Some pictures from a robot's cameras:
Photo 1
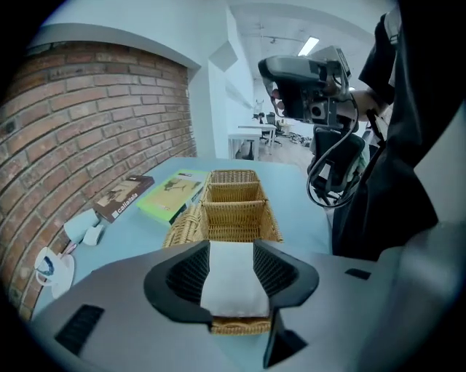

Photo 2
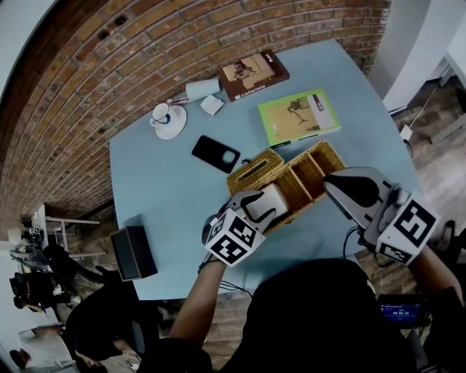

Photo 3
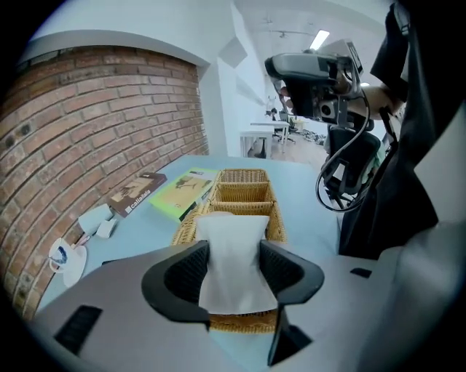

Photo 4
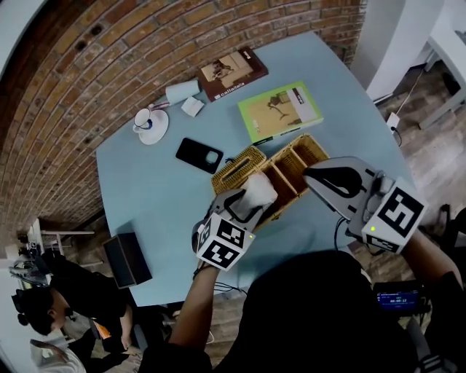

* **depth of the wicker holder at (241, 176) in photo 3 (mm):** 294
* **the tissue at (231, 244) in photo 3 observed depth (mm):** 93
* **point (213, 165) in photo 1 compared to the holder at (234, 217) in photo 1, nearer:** holder at (234, 217) in photo 1
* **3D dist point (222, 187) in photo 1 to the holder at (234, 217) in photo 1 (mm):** 74
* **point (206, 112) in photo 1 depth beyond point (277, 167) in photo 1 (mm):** 279
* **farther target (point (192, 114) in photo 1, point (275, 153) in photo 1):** point (275, 153) in photo 1
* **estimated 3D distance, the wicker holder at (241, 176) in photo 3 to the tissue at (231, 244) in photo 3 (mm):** 219
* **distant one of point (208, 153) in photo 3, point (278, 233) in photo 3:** point (208, 153) in photo 3
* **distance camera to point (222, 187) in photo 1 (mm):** 253
